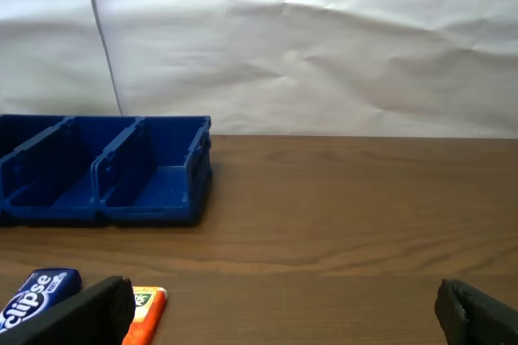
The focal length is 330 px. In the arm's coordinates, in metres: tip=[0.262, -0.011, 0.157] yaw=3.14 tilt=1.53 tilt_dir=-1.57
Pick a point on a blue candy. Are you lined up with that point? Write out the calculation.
Blue candy: pixel (30, 298)
Going straight down, the gripper lands: below the picture
Offset right in the picture ≈ -0.207 m
Offset up in the picture ≈ 0.102 m
Picture right, in the arm's axes = (cos(yaw), sin(yaw)) = (cos(3.14), sin(3.14)) = (-1.000, 0.002)
Picture up, in the arm's axes = (-sin(yaw), cos(yaw)) = (-0.002, -1.000)
Move = offset right × picture right + offset up × picture up = -0.207 × (-1.000, 0.002) + 0.102 × (-0.002, -1.000) = (0.207, -0.102) m
Target = tip + move = (0.262, -0.011) + (0.207, -0.102) = (0.469, -0.113) m
Distance to move = √(0.207² + (-0.102)²) = 0.231 m
Lined up (within 0.02 m)? 0.231 ≥ 0.02, so no
